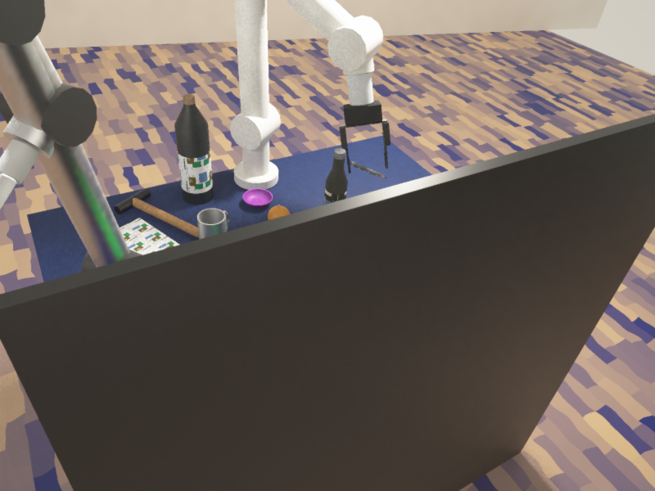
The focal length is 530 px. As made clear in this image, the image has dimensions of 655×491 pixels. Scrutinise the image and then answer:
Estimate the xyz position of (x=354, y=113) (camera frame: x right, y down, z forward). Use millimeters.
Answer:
(71, -341, 1372)

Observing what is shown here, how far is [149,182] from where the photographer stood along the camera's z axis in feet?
9.250

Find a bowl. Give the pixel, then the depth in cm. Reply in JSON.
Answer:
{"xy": [257, 197], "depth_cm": 157.9}

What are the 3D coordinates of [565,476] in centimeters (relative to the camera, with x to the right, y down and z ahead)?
(77.2, 75.0, 172.5)

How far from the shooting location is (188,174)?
4.827 feet

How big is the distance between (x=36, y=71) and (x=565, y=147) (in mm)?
776

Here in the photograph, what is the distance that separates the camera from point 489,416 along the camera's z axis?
137.1 centimetres

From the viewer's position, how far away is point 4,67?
2.410ft

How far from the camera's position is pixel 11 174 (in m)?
0.807

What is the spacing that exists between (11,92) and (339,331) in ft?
1.915

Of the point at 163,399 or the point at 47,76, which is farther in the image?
the point at 47,76

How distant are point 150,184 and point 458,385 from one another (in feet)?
7.089

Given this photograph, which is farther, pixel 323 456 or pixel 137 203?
pixel 137 203

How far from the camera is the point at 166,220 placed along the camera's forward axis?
144.5 cm

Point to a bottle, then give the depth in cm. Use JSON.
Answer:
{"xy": [193, 153], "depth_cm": 142.8}

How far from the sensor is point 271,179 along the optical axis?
1.610 meters

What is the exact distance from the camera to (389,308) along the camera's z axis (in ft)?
2.630

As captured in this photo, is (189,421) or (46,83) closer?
(189,421)

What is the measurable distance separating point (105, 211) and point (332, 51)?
674 millimetres

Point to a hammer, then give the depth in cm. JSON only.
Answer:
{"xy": [154, 212], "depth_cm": 146.0}
